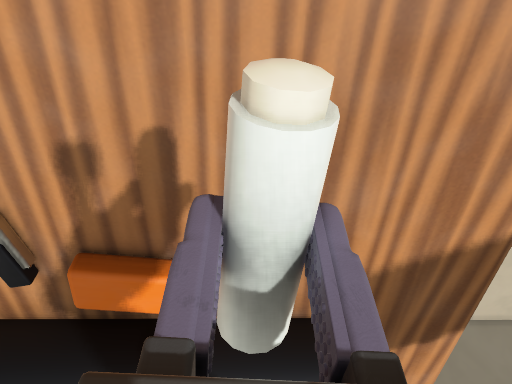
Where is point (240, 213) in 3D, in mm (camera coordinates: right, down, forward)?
(-4, 6, 103)

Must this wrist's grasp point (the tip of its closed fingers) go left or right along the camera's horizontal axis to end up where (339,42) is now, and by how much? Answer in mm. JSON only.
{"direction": "right", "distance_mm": 48}

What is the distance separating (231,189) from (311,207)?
0.022 meters

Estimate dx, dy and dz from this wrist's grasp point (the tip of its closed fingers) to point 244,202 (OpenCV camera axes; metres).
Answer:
(-0.006, -0.006, -0.030)

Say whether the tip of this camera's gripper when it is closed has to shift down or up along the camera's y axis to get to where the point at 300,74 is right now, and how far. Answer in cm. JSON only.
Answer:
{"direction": "up", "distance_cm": 3.5}

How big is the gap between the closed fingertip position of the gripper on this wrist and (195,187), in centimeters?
17.4

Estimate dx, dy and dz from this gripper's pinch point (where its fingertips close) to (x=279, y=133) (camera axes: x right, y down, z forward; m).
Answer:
(0.002, -0.022, -0.045)

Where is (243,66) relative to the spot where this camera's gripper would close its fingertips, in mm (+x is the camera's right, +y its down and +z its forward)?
(-11, -88, 111)

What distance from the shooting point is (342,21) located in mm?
226

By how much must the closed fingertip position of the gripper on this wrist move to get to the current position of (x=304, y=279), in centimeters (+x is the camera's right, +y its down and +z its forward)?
(4.3, 7.4, 23.1)

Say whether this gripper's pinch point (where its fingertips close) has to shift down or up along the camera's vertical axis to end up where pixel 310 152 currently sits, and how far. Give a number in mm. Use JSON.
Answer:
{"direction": "up", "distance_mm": 18}

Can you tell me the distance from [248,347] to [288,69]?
0.318 ft

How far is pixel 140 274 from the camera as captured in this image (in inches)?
12.64

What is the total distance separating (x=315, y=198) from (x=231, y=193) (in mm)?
23

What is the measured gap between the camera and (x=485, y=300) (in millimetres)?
1739

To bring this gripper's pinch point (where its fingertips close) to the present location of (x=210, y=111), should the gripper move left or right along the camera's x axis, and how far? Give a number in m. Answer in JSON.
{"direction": "left", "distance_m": 0.034}

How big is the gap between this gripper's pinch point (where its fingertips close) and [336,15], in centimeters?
15.2

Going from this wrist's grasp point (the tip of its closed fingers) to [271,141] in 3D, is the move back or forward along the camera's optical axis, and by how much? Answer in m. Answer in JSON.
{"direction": "back", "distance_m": 0.044}

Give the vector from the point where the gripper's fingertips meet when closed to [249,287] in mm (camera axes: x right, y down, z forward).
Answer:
(-5, 21, -13)

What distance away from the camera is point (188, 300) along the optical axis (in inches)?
3.50
